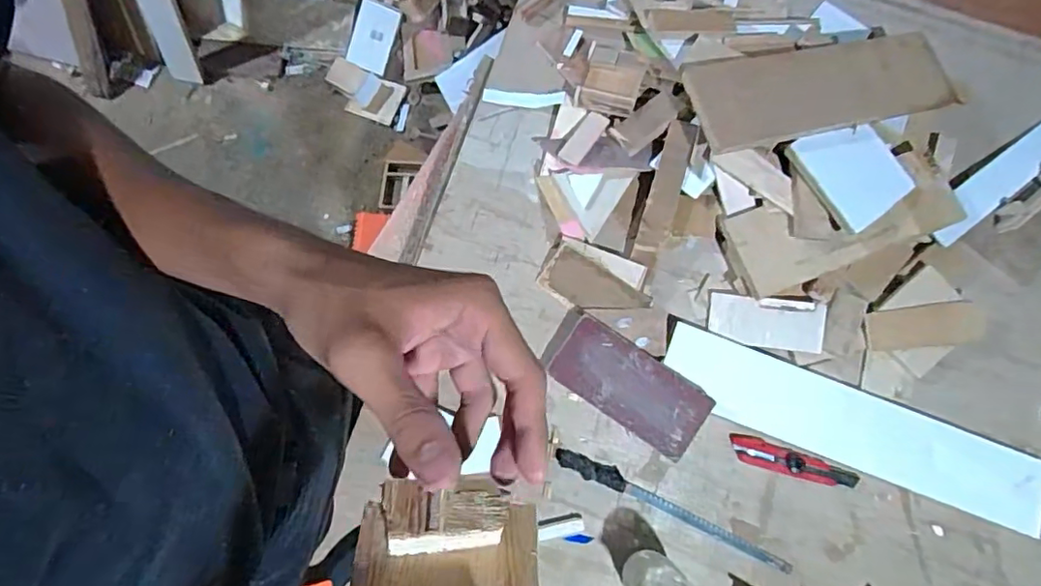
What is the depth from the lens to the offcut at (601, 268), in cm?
75.7
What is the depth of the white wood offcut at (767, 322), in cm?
75.4
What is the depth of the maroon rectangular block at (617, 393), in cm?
71.7
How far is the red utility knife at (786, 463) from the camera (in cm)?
72.6
